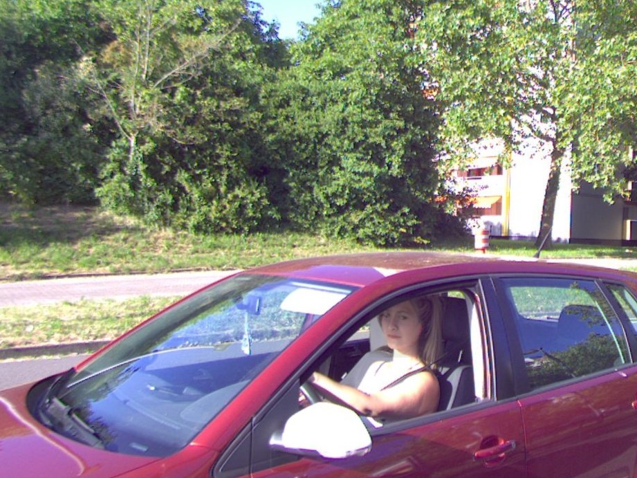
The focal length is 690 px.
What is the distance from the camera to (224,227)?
68.1 ft

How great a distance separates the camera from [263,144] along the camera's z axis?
22.3m

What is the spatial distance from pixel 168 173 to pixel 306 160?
4.36 metres

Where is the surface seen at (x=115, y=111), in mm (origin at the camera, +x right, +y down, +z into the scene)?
(-5490, -3393, 20050)

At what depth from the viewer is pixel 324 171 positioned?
21.9m

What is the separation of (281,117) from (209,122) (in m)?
2.23

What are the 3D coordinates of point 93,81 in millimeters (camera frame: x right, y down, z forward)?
(-6520, -4477, 21498)

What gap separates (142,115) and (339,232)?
679 centimetres

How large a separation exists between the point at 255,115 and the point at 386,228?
17.6 feet

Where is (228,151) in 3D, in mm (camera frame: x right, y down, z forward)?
(-2619, -2518, 21219)

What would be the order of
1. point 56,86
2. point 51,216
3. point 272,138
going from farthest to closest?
point 272,138, point 56,86, point 51,216

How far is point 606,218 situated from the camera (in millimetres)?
45412

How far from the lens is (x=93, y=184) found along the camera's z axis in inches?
815

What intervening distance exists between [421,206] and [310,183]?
4.36m

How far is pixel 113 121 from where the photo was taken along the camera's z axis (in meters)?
21.7

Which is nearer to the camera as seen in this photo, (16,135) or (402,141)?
(16,135)

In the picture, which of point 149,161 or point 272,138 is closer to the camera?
point 149,161

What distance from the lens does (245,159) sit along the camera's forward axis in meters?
22.0

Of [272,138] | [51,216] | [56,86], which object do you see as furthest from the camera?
[272,138]

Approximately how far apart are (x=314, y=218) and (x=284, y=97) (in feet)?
14.0

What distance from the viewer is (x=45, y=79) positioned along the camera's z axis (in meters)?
20.7

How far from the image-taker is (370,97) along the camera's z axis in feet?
75.2

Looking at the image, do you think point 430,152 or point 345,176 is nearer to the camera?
point 345,176
